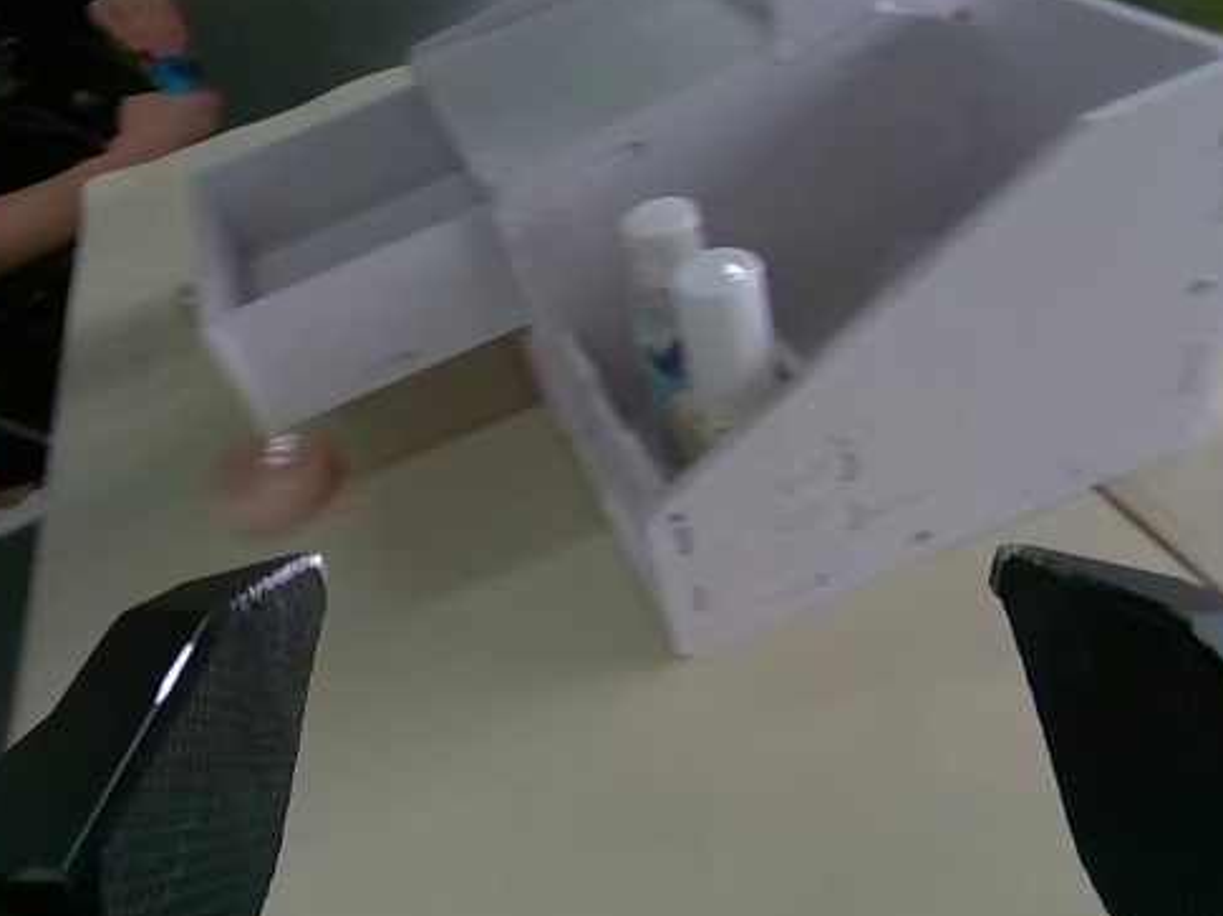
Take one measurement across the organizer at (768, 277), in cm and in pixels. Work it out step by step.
Real size ≈ 35.7 cm
Edge pixels: (328, 125), (1195, 425)
Size in pixels = √((1195 - 328)² + (425 - 125)²) = 917 px
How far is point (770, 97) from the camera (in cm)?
33.0
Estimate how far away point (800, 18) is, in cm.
31.8
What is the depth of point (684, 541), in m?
0.286
